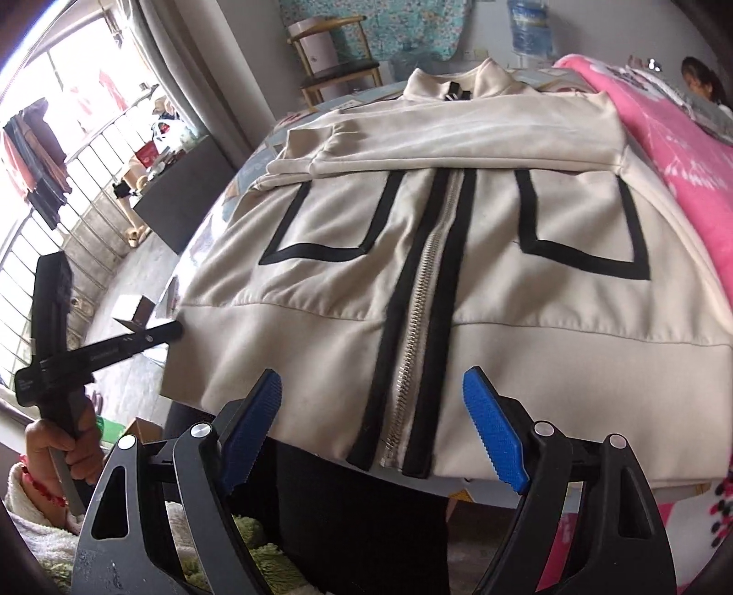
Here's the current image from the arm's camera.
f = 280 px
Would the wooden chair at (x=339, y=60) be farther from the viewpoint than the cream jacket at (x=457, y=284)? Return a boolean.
True
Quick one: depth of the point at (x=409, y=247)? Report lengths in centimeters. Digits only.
19.5
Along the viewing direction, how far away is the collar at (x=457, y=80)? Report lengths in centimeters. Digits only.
33.3
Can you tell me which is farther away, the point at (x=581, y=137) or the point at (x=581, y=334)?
point at (x=581, y=137)
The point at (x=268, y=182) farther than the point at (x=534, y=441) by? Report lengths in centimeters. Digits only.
23.9
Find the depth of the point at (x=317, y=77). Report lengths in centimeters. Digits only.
106.0
